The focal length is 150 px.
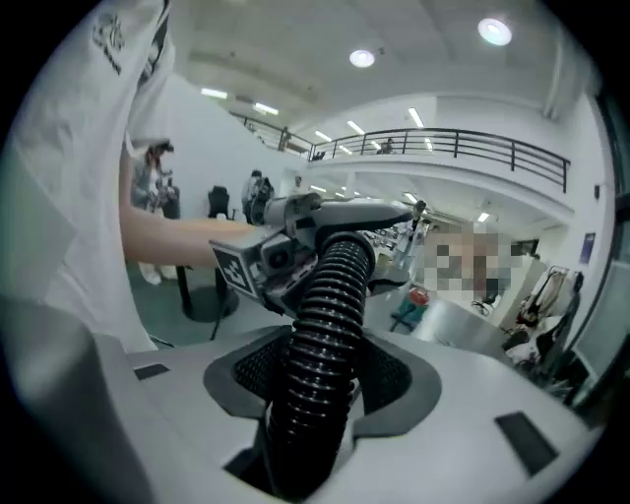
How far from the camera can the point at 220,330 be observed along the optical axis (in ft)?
3.59

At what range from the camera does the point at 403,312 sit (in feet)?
5.50

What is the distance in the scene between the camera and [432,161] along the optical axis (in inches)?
98.18

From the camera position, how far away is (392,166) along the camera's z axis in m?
3.29

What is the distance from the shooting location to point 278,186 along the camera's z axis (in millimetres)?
3978

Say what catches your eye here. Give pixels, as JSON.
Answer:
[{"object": "ribbed hose", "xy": [324, 335]}]
